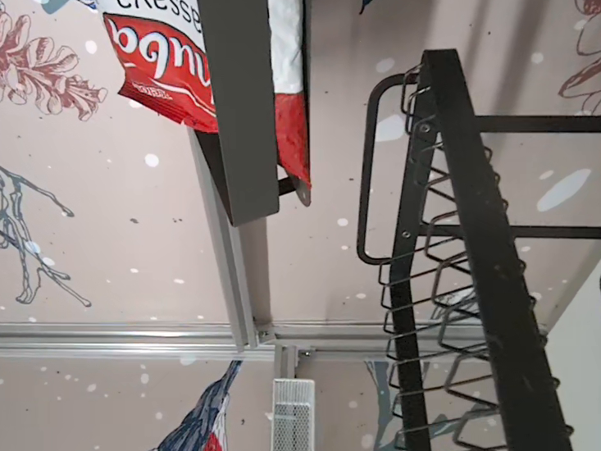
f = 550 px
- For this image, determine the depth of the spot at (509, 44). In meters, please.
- The z-distance from the camera to the spot at (509, 44) is 0.498 m.
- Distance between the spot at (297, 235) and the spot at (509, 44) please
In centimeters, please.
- From the spot at (297, 235) to the spot at (509, 44) it is 30.2 cm.
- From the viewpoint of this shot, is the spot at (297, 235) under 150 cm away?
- yes
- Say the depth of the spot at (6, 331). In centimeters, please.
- The z-distance from the camera to the spot at (6, 331) is 82.6 cm.
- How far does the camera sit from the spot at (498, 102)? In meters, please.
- The depth of the spot at (498, 102) is 0.543 m.
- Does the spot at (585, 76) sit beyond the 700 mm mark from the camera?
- no
